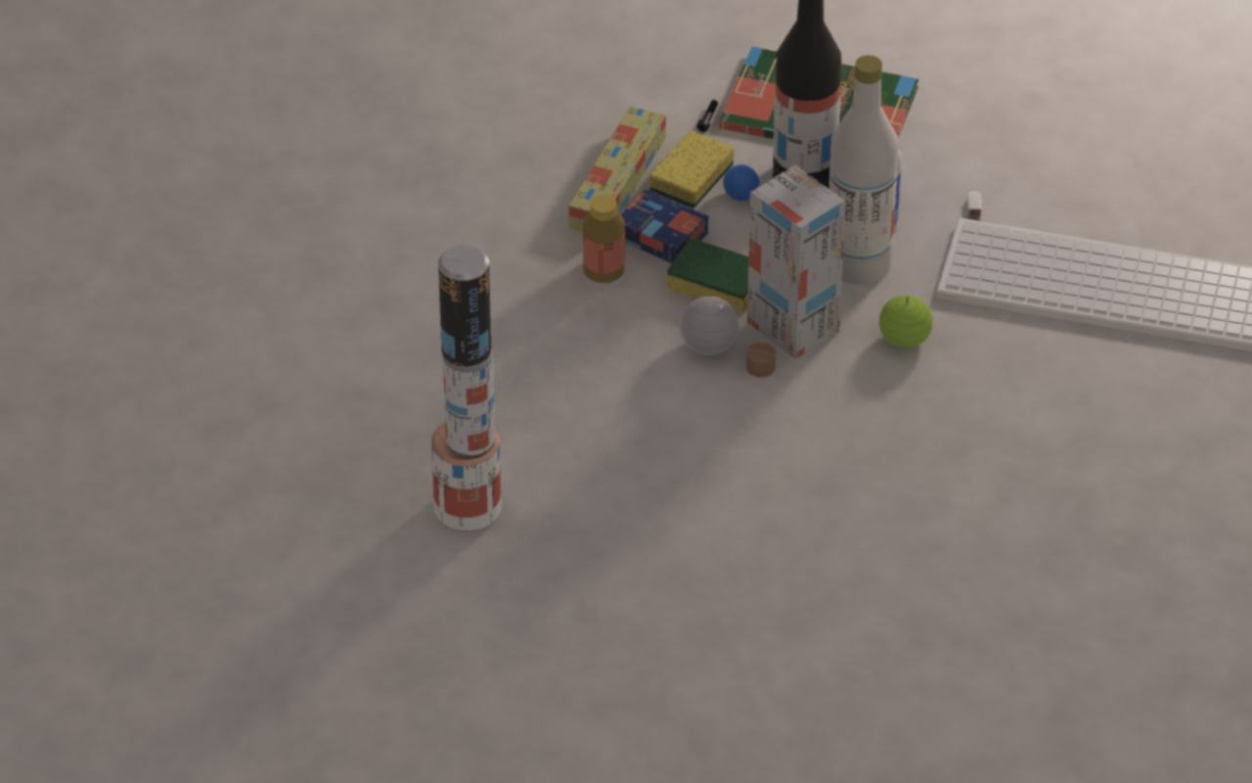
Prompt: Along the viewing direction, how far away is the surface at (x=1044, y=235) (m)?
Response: The camera is 5.31 metres from the surface at (x=1044, y=235).

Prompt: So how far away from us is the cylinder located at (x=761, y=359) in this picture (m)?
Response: Depth: 5.14 metres.

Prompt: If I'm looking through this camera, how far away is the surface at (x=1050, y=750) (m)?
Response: Approximately 4.76 metres.

